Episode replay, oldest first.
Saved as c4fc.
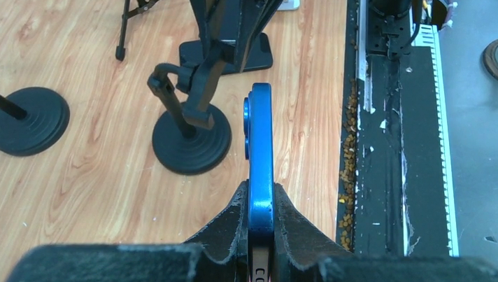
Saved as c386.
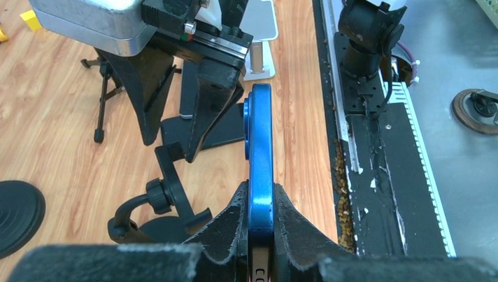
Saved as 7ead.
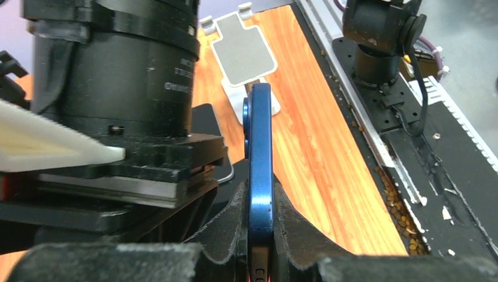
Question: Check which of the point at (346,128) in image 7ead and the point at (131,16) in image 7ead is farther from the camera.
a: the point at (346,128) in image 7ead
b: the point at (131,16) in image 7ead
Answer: a

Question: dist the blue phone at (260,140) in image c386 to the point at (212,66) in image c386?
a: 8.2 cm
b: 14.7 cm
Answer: a

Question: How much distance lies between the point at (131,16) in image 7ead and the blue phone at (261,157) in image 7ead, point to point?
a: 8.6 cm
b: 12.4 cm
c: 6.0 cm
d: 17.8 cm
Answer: c

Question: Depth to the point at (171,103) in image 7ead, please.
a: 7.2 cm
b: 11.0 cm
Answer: b

